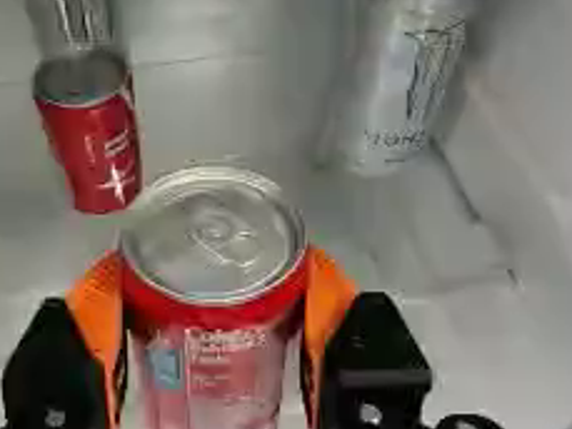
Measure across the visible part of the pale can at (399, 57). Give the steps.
Actual span: about 6.1 cm
Edges: (352, 46), (456, 72)
Span in pixels = sqrt((456 - 352)^2 + (72 - 46)^2) = 107 px
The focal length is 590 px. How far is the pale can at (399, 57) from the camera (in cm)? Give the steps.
Depth = focal length * actual span / span in pixels = 590 * 6.1 / 107 = 33.6 cm
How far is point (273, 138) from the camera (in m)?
0.593
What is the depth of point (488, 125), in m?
0.363
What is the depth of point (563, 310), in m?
0.322
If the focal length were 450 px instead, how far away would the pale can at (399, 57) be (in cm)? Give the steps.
Depth = focal length * actual span / span in pixels = 450 * 6.1 / 107 = 25.7 cm
